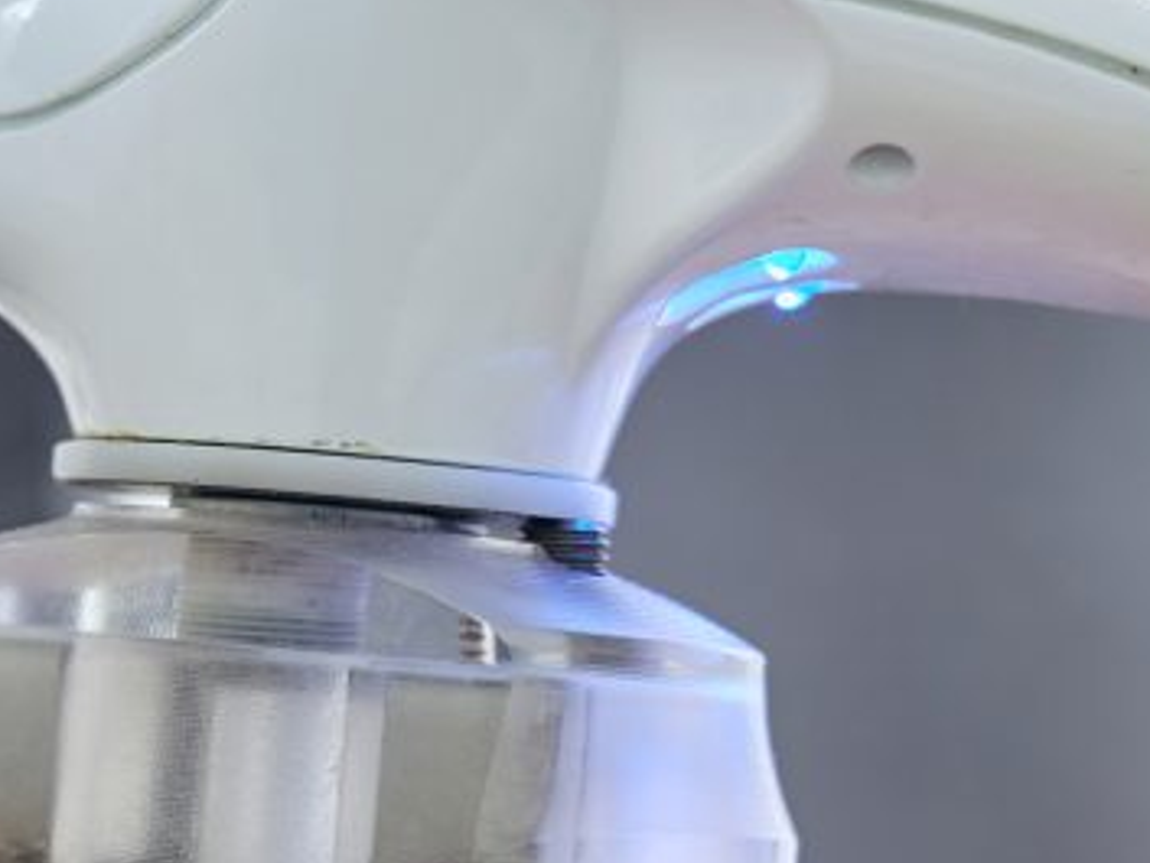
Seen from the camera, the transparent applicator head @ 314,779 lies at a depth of 50.4 cm.
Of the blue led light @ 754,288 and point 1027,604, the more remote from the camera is point 1027,604.
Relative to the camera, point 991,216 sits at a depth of 51.3 cm.
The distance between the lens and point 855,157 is 50.8 cm.
